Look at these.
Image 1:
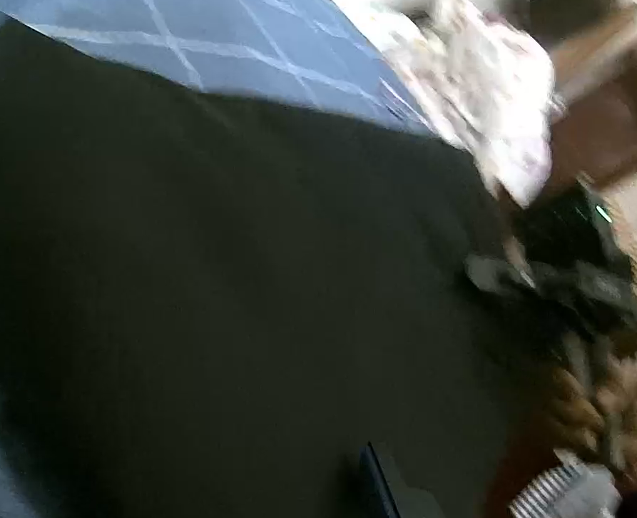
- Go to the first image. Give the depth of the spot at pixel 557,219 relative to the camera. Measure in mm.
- Its depth is about 299 mm.
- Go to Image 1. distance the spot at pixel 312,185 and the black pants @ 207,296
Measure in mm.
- Approximately 87 mm.
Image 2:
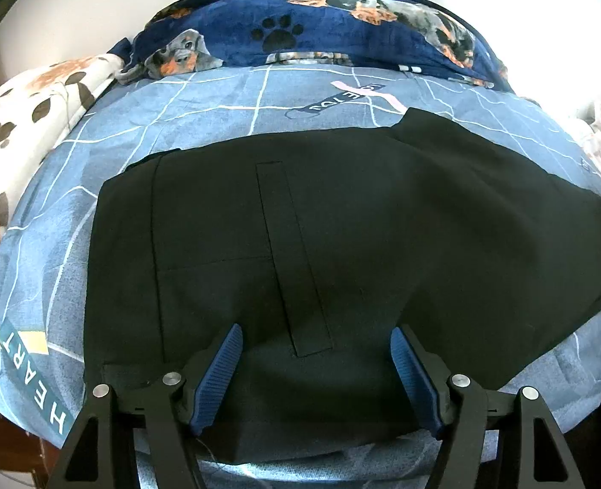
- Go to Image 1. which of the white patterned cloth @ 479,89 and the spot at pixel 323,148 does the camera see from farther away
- The white patterned cloth @ 479,89 is the farther one.
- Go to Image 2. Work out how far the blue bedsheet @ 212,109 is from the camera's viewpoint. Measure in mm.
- 243 mm or so.
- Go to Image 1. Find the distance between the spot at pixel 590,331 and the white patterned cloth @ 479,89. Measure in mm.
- roughly 856 mm
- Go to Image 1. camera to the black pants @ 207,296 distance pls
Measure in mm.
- About 133 mm.
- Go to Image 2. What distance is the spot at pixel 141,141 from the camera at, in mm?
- It's roughly 215 mm from the lens.
